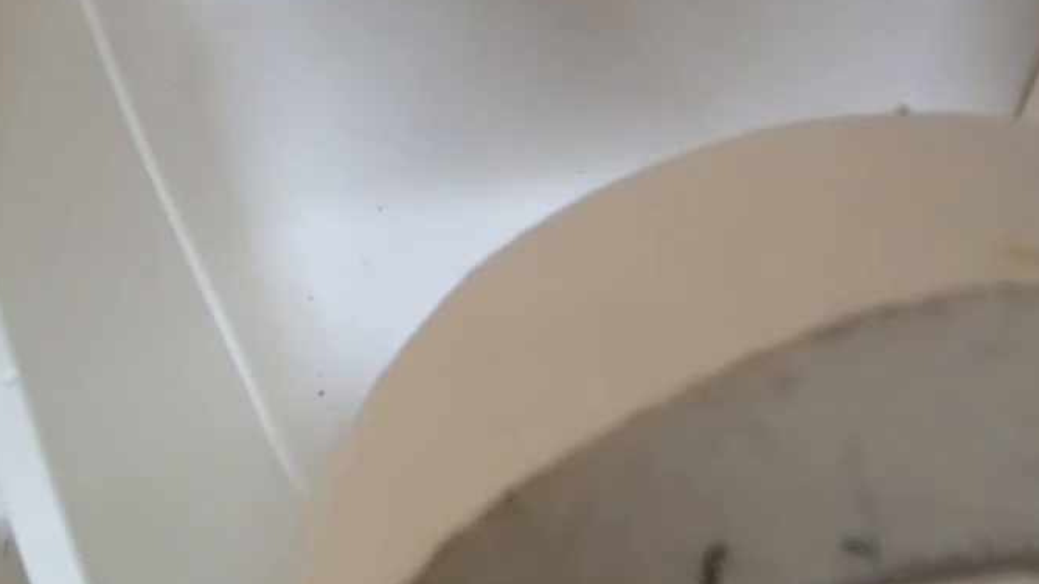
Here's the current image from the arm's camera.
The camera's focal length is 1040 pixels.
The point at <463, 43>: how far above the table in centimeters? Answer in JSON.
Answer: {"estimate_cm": 0.0}
